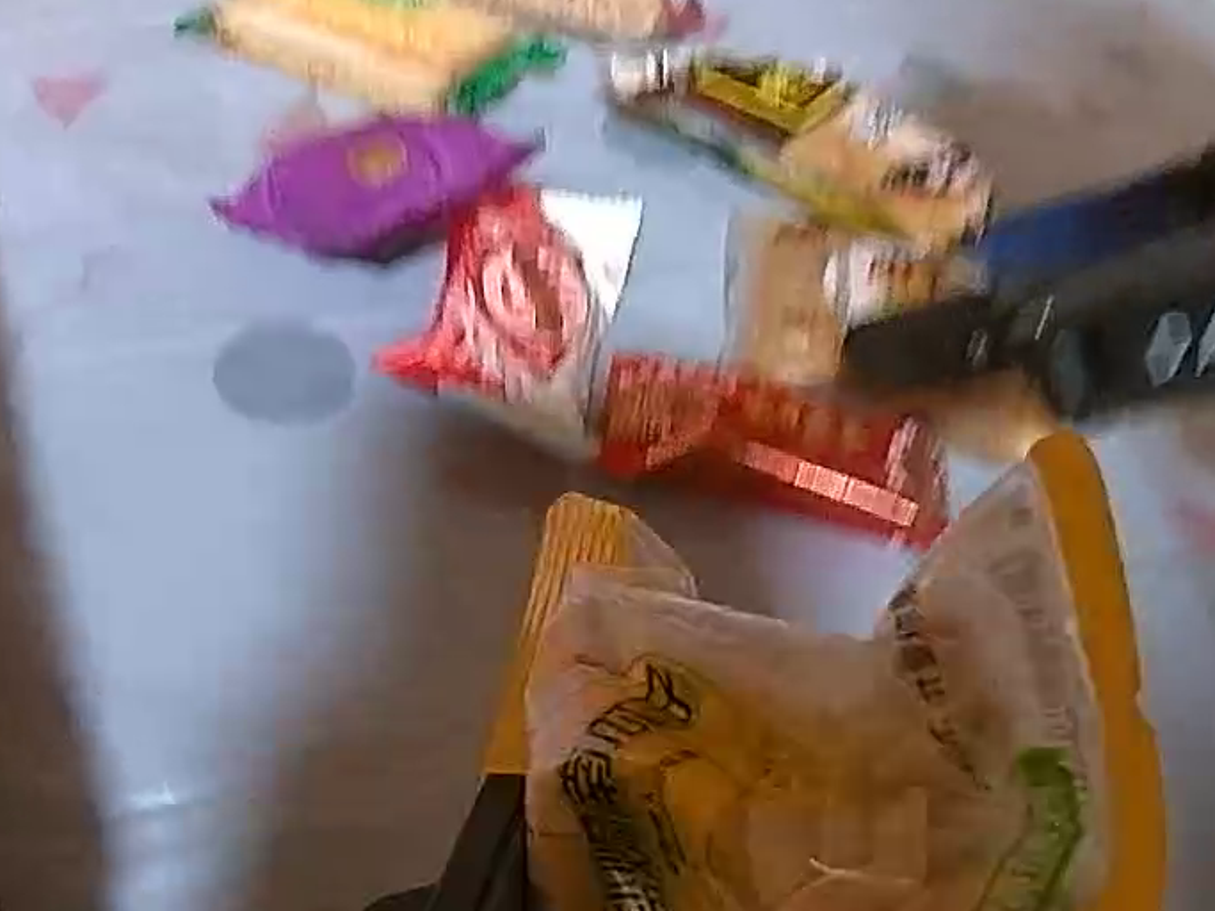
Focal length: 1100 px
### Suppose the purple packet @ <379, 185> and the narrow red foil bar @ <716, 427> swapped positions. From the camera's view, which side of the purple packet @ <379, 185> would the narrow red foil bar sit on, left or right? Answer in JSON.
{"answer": "left"}

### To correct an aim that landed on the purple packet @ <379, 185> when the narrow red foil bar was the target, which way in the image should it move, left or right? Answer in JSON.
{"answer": "right"}

